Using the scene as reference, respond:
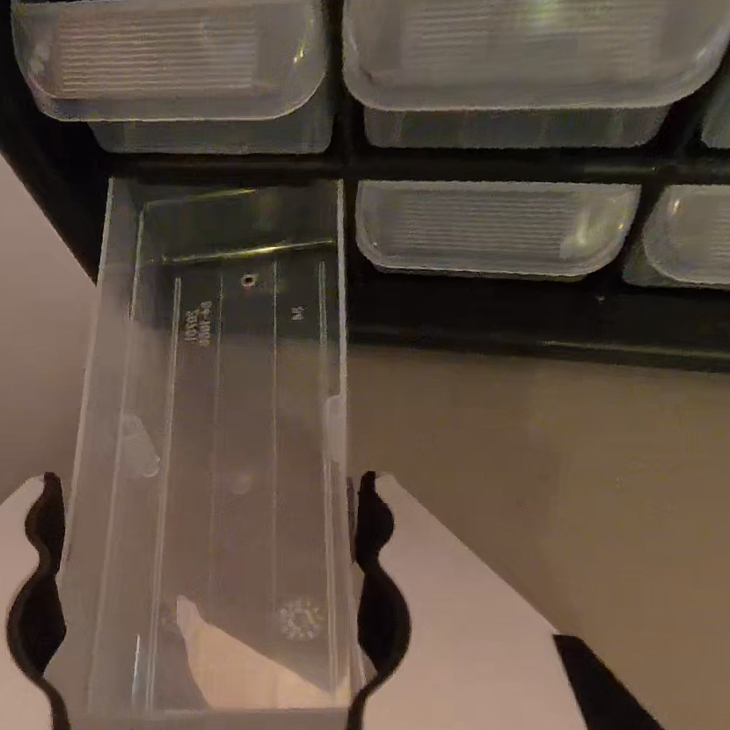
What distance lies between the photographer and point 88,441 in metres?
0.137

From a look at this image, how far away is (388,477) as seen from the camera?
0.129 meters

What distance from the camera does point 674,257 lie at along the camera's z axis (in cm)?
17.2

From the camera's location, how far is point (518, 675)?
8.4 cm

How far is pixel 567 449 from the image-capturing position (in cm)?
20.5

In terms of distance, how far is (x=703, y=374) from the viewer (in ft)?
0.699

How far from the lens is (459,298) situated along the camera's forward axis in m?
0.205
